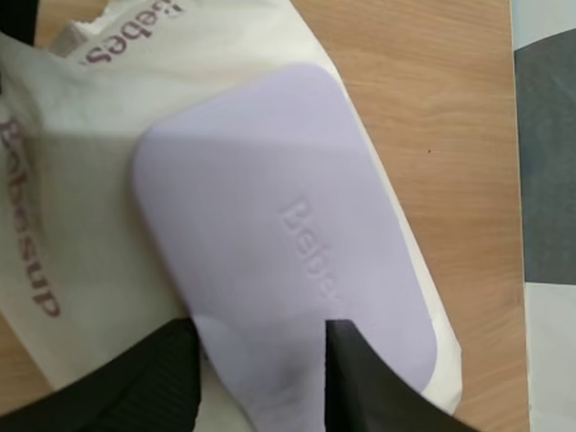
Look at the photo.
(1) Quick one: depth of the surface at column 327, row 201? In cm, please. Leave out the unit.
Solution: 13.4
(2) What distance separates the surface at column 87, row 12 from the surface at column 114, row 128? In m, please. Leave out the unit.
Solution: 0.105
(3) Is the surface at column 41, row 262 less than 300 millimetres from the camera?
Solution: yes
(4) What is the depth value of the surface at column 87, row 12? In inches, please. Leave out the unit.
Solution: 7.3
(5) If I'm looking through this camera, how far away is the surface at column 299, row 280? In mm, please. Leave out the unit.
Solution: 123
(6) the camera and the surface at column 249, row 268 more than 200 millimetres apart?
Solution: no
